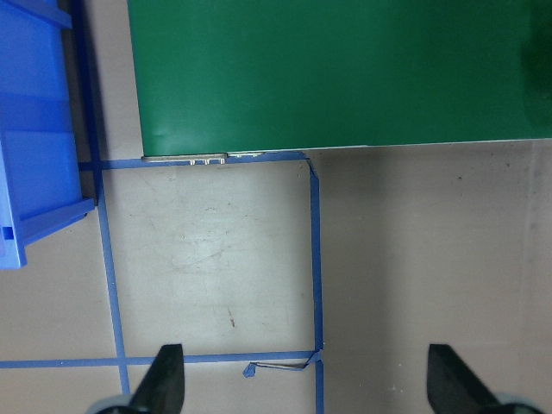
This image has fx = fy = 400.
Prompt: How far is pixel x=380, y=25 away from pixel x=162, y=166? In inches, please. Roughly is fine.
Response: 10

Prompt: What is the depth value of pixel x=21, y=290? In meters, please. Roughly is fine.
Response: 0.47

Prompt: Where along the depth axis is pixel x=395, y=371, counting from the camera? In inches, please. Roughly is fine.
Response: 19

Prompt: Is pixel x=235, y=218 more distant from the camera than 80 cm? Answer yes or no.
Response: no

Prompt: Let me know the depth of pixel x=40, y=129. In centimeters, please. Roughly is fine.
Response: 37

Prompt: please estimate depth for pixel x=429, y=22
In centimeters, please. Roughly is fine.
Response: 35

